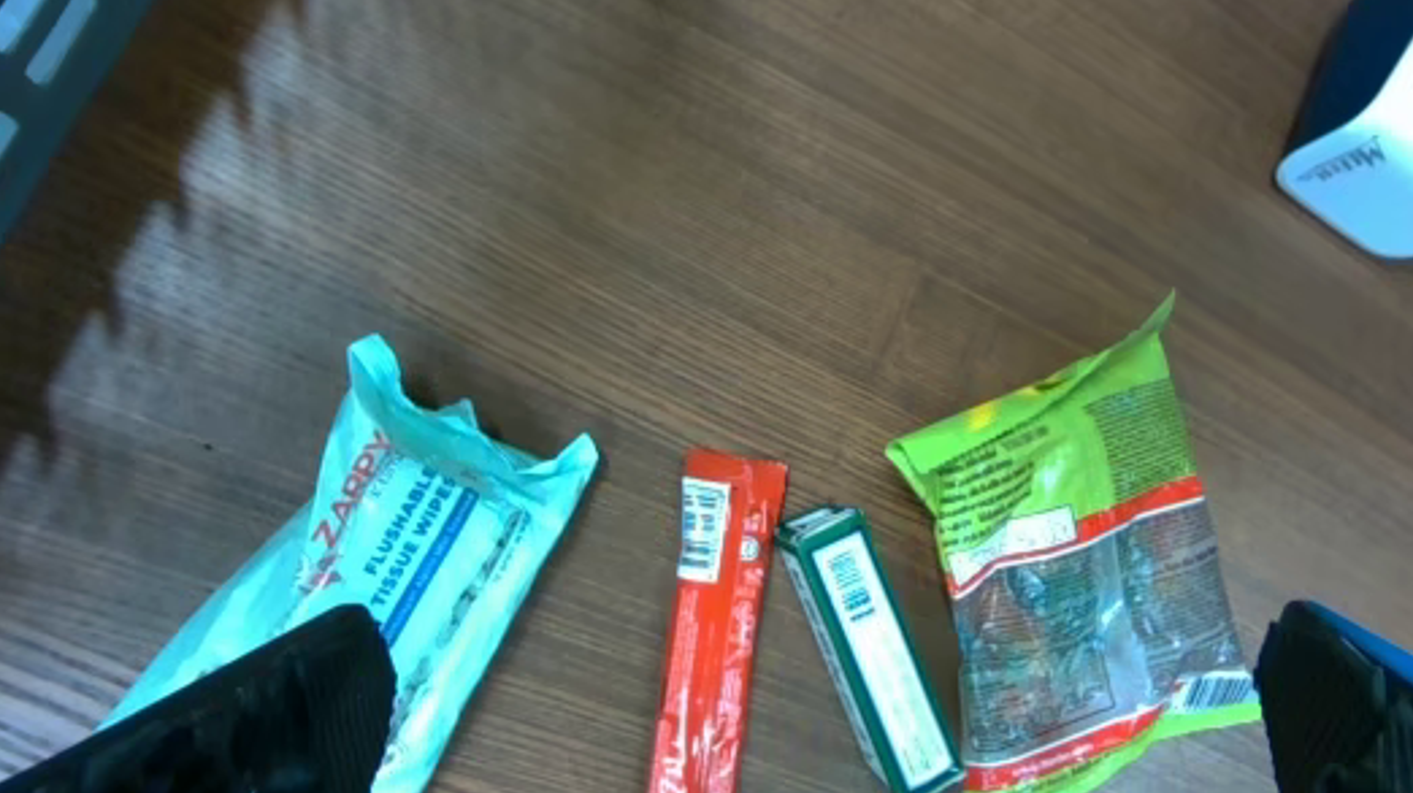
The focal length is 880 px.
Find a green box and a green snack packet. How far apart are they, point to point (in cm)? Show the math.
Green box: pixel (837, 575), depth ≈ 27.8 cm
Green snack packet: pixel (1054, 480), depth ≈ 30.3 cm
Gap across the image ≈ 7.9 cm
Depth gap = 30.3 - 27.8 = 2.5 cm
Straight-line distance = √(gap across the image² + depth gap²) = √(7.9² + 2.5²) = 8.3 cm
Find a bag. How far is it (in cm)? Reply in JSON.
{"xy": [423, 534], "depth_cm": 24.2}
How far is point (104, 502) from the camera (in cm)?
24.5
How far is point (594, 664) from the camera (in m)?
0.284
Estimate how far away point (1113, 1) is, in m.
0.382
